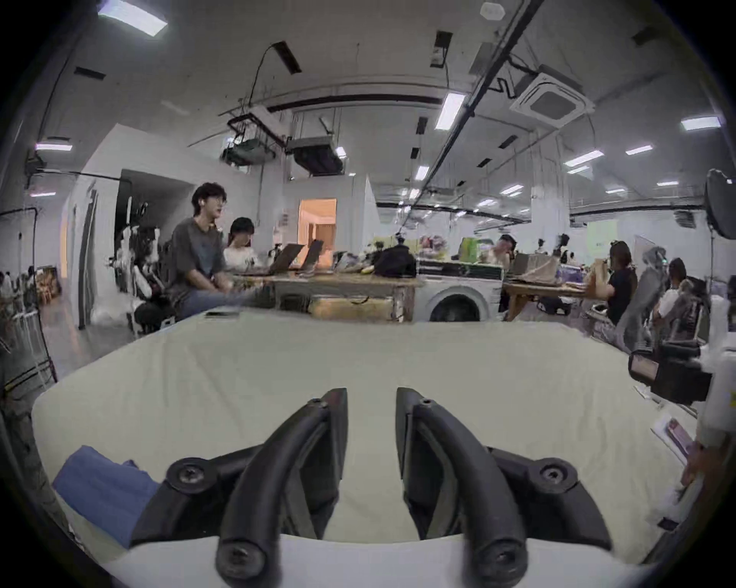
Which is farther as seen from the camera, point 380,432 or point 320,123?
point 320,123

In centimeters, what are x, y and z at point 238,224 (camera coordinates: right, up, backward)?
(-110.6, 60.4, -159.3)

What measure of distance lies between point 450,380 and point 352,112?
7.130 metres

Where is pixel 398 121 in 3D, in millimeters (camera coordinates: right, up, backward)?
(958, 5429, -5413)

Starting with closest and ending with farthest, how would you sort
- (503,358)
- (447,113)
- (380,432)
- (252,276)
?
(380,432)
(503,358)
(252,276)
(447,113)

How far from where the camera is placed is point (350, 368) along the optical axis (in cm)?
55.4

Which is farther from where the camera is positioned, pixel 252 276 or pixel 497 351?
pixel 252 276

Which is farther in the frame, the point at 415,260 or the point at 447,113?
the point at 447,113

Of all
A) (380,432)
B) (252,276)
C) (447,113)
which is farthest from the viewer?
(447,113)

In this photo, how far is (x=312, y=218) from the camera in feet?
20.738

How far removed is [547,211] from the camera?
4.574 metres

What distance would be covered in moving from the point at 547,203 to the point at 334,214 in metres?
6.299

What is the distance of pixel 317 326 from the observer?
87.4 cm

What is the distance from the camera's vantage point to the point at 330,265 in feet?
4.617

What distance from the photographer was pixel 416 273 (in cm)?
128.1

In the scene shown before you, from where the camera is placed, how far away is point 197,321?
2.437 ft

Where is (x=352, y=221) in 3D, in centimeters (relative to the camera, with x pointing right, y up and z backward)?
(-46.2, 208.6, -600.1)

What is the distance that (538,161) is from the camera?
14.331ft

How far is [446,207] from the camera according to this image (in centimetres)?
786.2

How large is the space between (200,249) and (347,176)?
559.0 cm

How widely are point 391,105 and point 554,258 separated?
611.0 centimetres

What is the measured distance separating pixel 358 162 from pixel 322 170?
2.781 meters

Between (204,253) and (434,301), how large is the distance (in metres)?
1.510
